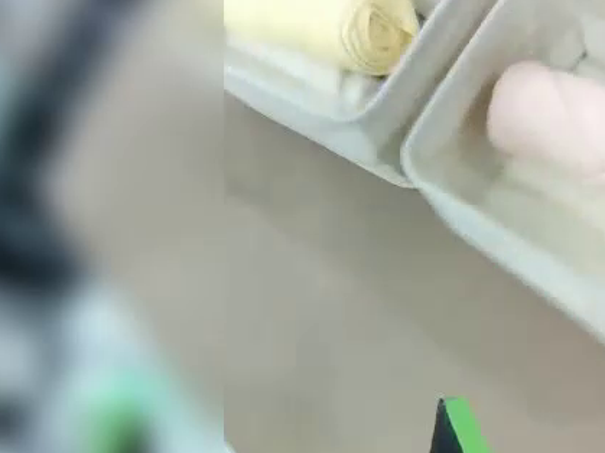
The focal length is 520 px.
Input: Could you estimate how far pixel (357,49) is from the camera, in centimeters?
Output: Approximately 38.4 centimeters.
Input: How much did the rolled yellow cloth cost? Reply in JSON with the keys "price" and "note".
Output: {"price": null, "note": "The price can't be told from the photo."}
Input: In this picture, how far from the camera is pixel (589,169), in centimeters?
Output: Approximately 33.3 centimeters.
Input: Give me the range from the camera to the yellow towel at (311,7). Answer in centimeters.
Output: Approximately 39.7 centimeters.
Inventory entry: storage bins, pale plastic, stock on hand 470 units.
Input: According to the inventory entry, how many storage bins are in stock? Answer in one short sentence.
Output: The entry lists 470 units in stock.
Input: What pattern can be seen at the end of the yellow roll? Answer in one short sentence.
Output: The end shows a spiral of rolled-up layers.
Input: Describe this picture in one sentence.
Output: Two pale open bins, one holding a rolled yellow cloth and the other a soft pink item, sit on a brownish-grey surface, with a bright green tip at the bottom edge and a blurred area along the left.
